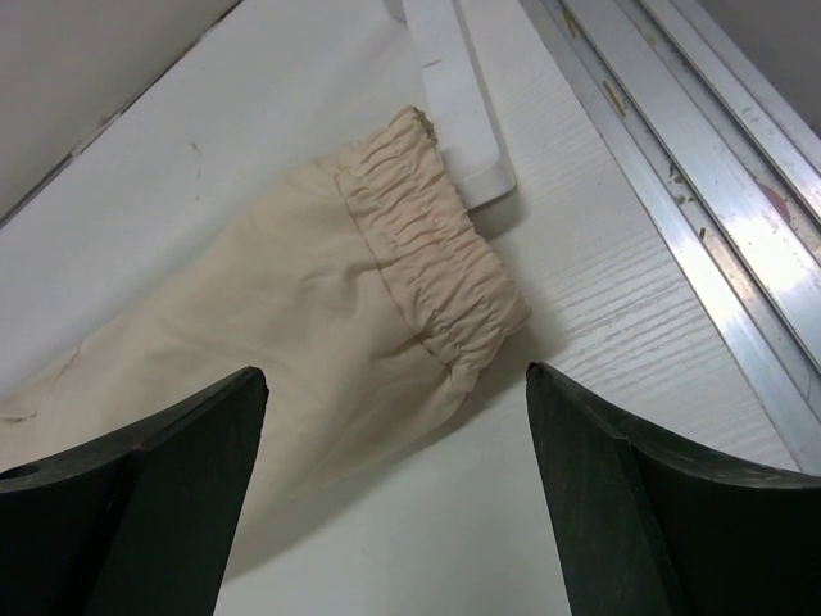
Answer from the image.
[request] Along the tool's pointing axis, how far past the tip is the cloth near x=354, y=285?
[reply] 6.4 centimetres.
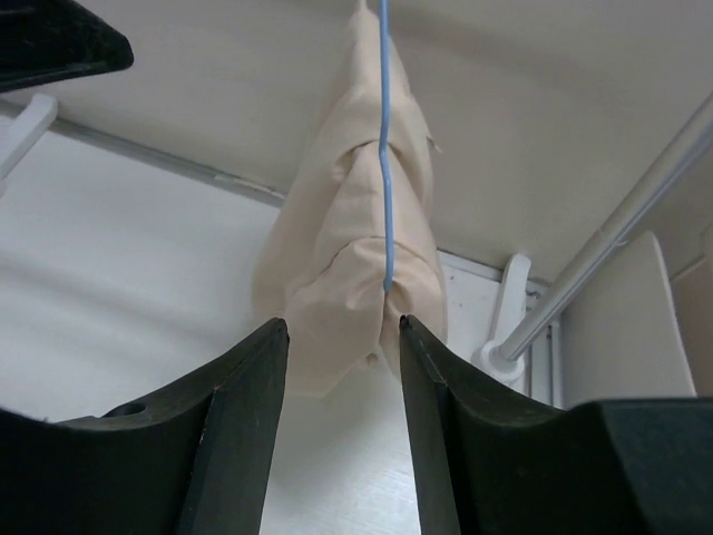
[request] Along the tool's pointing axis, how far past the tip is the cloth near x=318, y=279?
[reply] 9.0 centimetres.
